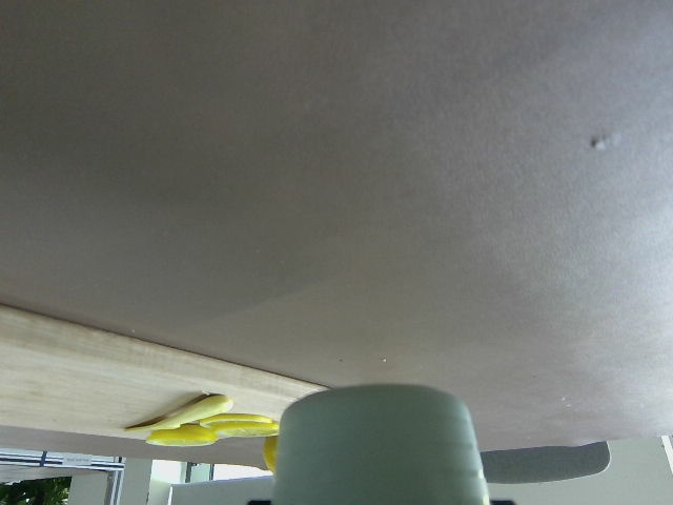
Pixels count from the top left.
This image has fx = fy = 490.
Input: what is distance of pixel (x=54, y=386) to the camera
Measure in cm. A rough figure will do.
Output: About 29 cm.
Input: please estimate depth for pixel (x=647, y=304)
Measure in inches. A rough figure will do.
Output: Maybe 9 in.
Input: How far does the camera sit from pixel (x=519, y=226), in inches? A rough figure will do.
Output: That's 7 in.
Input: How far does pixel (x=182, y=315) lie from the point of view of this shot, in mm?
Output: Somewhere near 238 mm.
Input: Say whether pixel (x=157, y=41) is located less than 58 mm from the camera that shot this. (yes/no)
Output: no
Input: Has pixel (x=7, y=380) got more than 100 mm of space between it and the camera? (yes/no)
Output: yes
